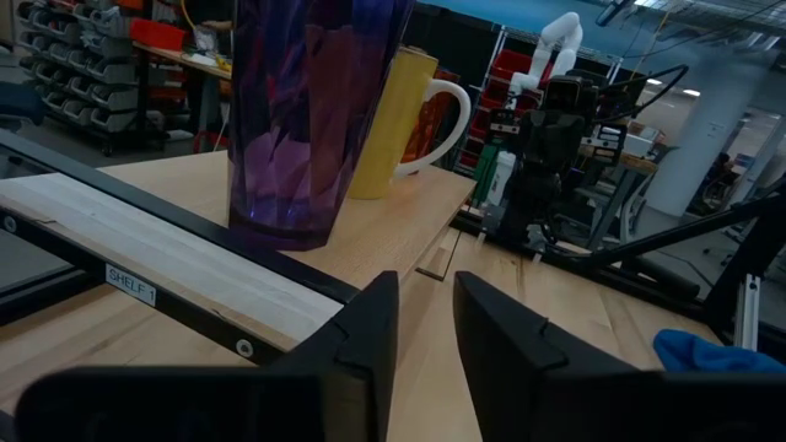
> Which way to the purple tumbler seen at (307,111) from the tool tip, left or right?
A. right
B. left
B
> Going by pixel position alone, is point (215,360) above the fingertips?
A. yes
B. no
B
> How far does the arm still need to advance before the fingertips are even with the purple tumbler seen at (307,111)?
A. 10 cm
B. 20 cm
A
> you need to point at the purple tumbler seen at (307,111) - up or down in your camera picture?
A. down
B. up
B
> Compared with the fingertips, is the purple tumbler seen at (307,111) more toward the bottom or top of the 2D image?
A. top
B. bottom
A
